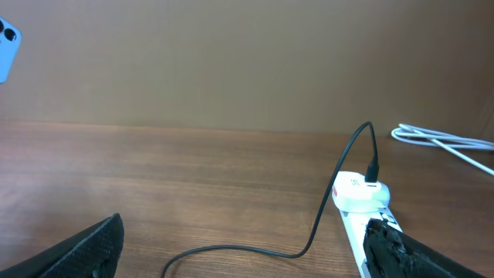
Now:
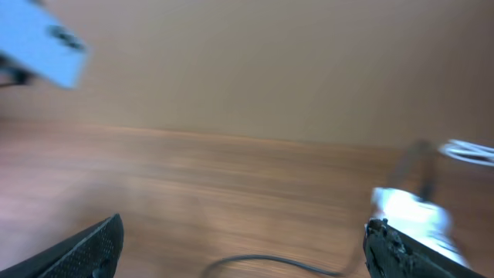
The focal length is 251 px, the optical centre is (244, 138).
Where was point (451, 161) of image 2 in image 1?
[398, 143]
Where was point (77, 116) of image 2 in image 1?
[21, 114]
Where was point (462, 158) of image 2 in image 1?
[404, 139]
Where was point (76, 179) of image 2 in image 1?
[22, 183]
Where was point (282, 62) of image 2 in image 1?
[240, 53]
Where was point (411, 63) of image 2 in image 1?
[360, 53]
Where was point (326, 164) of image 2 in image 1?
[286, 151]
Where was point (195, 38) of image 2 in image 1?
[149, 28]
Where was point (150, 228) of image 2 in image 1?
hidden
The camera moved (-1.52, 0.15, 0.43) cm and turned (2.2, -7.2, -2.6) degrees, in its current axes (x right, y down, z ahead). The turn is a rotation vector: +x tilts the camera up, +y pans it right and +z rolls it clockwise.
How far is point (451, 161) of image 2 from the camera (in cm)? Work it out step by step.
Same point in image 1: (398, 143)
Lens distortion: small
With the camera's turn undone = (398, 143) rotated by (-2.2, 7.2, 2.6) degrees = (445, 162)
Shift in x = 445 - 451 = -6 px, too small to triangulate
Depth by eye: about 53.7 cm
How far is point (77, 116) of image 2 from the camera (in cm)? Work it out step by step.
Same point in image 1: (21, 114)
Lens distortion: small
With the camera's turn undone = (21, 114) rotated by (-2.2, 7.2, 2.6) degrees = (74, 117)
Shift in x = 74 - 77 = -3 px, too small to triangulate
Depth by eye: about 76.4 cm
